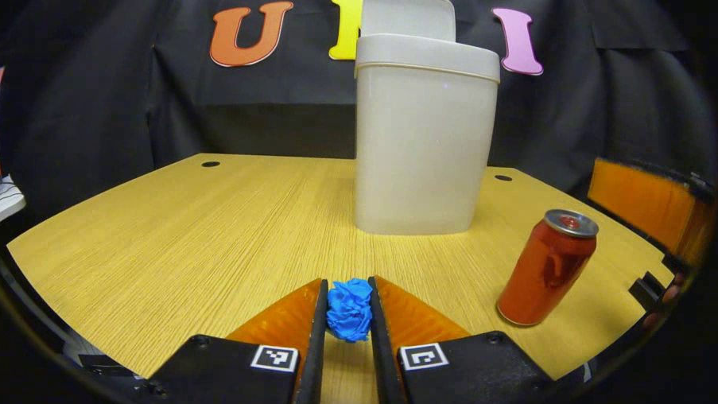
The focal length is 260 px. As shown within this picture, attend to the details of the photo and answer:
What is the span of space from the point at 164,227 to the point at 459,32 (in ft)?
2.971

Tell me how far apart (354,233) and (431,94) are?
0.727 feet

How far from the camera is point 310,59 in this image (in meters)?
0.603

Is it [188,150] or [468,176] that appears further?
[188,150]

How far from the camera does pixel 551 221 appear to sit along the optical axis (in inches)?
5.73

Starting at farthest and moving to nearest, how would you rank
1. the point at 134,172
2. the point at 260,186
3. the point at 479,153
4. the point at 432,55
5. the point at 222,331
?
the point at 134,172 → the point at 260,186 → the point at 479,153 → the point at 432,55 → the point at 222,331

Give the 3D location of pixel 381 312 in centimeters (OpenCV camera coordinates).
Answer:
(1.1, 6.0, 11.1)

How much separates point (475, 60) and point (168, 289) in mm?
444

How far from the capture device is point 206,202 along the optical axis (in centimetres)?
38.1

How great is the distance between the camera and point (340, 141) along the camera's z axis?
0.700m

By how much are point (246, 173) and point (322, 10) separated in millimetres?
597

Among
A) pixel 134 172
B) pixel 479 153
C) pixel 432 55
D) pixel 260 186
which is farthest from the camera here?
pixel 134 172

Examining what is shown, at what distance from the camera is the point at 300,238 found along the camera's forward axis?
12.44 inches

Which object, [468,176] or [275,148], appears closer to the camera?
[468,176]

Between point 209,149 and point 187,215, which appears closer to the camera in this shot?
point 187,215

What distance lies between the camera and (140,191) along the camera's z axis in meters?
0.381

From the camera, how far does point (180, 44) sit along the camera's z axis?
0.540m

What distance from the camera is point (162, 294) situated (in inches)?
6.97

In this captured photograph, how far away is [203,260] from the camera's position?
24.3cm

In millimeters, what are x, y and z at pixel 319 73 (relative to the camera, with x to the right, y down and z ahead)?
(-110, -405, 618)

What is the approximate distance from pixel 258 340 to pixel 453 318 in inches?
7.10

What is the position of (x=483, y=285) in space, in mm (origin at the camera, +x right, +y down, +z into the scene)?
(134, 105, 239)

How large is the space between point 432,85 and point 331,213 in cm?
25.1
